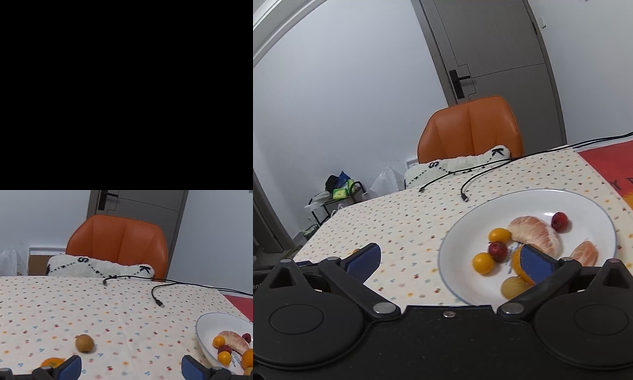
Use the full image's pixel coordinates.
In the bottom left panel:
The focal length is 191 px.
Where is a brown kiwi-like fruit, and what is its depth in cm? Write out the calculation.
Location: (84, 343)
Endpoints: (74, 343), (94, 343)
Size in the image = 94 - 74 = 20 px
Real size ≈ 2.9 cm
Distance from the camera = focal length · real size / size in the image = 191 · 2.9 / 20 = 27.7 cm
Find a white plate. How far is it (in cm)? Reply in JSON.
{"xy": [208, 321], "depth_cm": 36.4}
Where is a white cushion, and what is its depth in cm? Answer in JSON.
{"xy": [99, 268], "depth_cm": 79.9}
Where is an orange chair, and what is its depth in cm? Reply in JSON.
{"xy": [117, 241], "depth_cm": 88.4}
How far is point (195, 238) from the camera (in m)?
1.482
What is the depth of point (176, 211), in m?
1.628
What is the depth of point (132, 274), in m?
0.809
